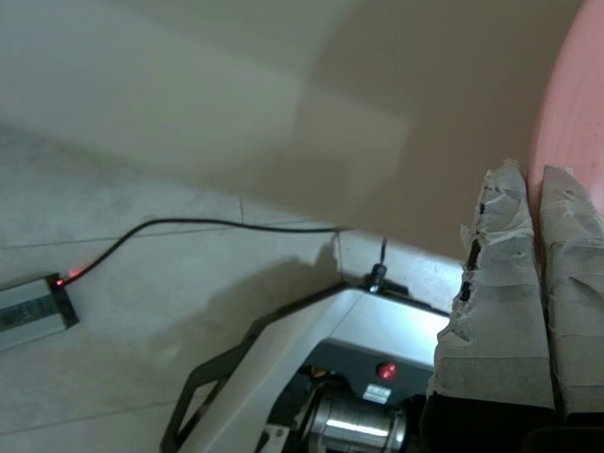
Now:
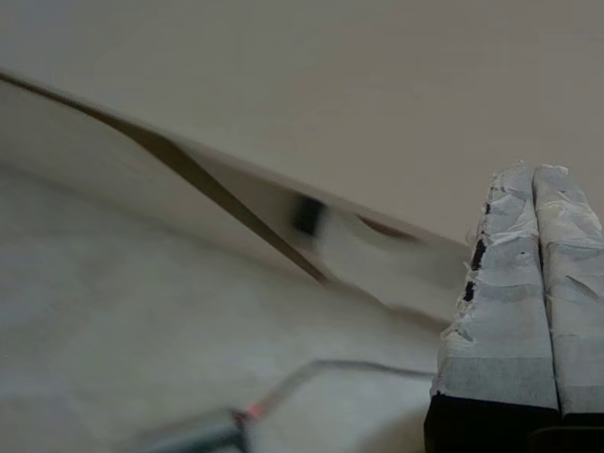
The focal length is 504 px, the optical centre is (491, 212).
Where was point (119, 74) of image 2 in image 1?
out of view
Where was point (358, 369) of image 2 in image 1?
[204, 226]
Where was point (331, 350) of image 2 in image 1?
[168, 206]
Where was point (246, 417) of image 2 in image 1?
[69, 281]
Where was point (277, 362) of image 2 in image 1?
[100, 221]
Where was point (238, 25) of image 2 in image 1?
out of view
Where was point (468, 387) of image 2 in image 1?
on the gripper
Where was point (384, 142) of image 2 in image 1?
out of view
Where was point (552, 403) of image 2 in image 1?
on the gripper
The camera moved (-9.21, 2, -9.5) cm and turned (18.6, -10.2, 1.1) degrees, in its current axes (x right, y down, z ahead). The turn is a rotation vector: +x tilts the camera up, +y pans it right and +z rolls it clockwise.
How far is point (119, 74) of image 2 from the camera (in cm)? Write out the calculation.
Match in image 1: out of view, so can't triangulate
Depth by eye ≈ 27.0 cm
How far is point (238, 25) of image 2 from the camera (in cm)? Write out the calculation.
Match in image 1: out of view, so can't triangulate
Depth by eye ≈ 28.9 cm
